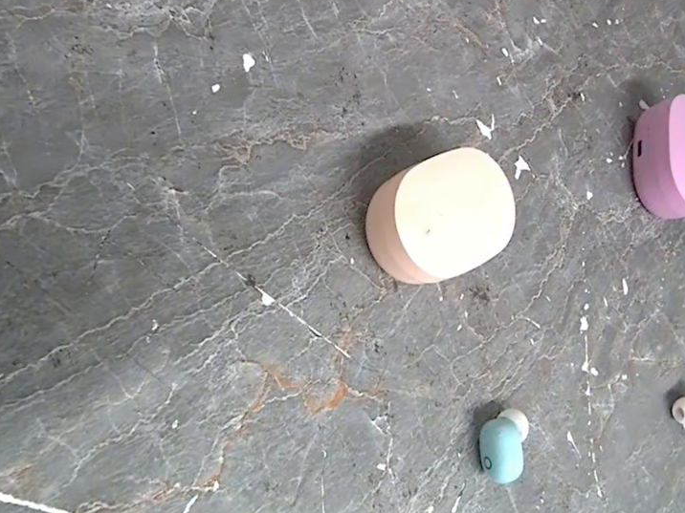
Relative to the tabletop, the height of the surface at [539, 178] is 0.00 m.
